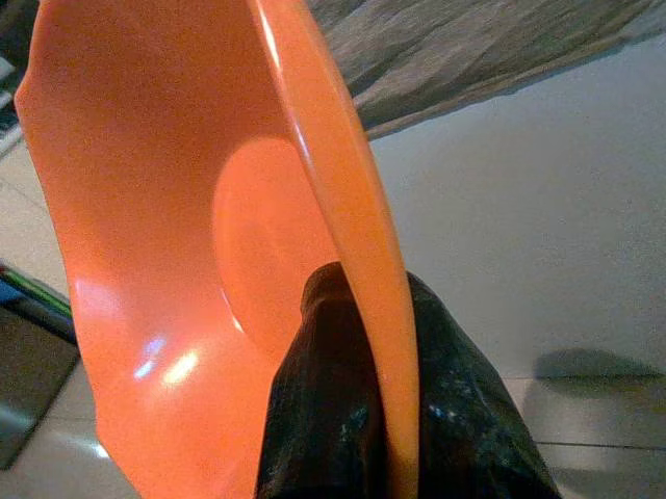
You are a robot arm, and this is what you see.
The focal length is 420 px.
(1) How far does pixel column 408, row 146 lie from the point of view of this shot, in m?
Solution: 0.435 metres.
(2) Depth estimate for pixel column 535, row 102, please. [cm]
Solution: 36.9 centimetres.
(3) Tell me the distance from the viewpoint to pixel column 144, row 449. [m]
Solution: 0.185 metres.
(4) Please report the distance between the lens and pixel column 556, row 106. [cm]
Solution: 36.8 centimetres.
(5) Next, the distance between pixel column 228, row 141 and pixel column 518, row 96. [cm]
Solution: 31.4 centimetres.
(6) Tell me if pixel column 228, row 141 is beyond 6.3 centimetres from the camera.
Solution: Yep.
